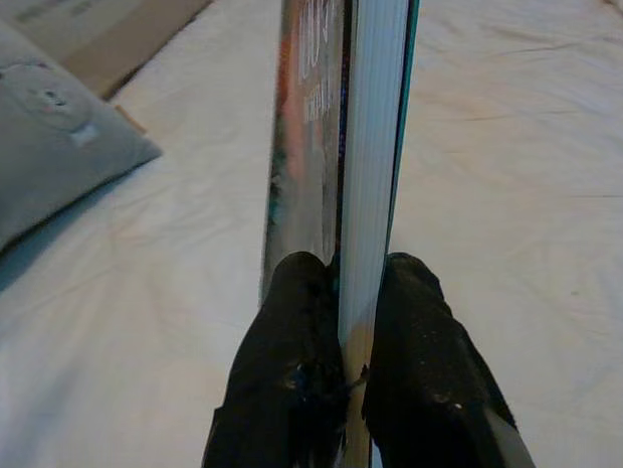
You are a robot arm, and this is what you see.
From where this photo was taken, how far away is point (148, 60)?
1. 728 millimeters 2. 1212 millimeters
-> 1
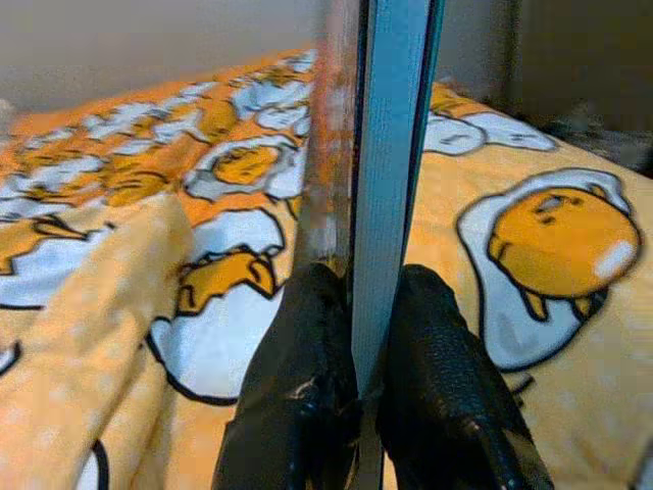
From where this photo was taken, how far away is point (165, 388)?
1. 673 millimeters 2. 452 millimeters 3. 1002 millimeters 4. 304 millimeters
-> 4
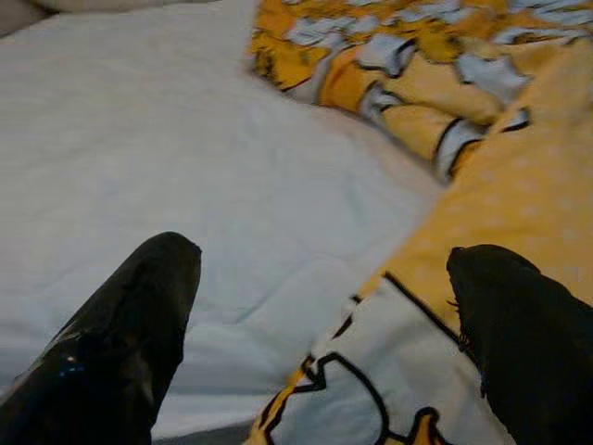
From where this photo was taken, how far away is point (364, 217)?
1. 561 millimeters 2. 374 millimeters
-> 2
